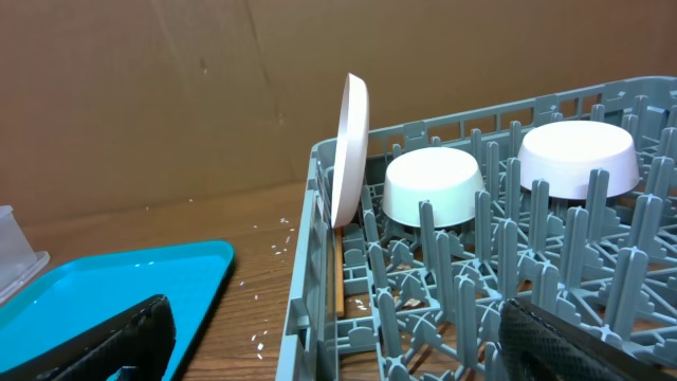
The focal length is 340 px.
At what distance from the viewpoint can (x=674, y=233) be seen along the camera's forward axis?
13.08 inches

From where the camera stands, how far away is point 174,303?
0.40 meters

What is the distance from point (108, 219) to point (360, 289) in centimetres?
58.2

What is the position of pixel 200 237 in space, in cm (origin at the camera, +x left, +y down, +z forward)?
(21.3, 7.7, 54.0)

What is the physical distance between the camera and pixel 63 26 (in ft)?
1.80

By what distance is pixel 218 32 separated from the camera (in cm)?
54.0

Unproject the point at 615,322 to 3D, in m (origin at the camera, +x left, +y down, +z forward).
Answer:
(-0.191, 0.091, 0.232)

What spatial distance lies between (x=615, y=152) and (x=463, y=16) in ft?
1.00

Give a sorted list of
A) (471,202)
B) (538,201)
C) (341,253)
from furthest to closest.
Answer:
1. (341,253)
2. (471,202)
3. (538,201)

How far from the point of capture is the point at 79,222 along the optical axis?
2.301 ft

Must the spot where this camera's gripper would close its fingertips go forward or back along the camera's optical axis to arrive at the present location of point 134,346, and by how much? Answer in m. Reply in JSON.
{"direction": "back", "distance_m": 0.017}

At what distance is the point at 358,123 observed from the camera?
0.33m

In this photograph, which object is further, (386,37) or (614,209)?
(386,37)

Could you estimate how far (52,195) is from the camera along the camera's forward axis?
702mm

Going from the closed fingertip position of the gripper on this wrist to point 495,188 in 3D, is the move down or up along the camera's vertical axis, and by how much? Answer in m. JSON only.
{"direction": "up", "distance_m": 0.035}

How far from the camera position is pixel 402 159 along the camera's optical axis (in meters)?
0.41

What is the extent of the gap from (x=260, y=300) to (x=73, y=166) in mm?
545

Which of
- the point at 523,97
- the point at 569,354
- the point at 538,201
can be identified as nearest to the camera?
the point at 569,354

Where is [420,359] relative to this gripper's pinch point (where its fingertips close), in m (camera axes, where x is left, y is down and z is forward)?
(-0.069, 0.104, 0.183)

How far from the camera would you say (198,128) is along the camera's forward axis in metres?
0.62

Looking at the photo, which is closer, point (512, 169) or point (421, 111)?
point (512, 169)

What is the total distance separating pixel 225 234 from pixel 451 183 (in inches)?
13.77

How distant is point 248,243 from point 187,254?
3.36 inches

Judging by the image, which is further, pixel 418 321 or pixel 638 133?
pixel 638 133

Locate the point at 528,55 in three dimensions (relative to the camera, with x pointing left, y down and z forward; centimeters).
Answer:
(-30.2, -20.9, 53.2)

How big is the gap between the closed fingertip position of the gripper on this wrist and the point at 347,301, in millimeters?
268

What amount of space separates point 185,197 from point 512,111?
1.965 ft
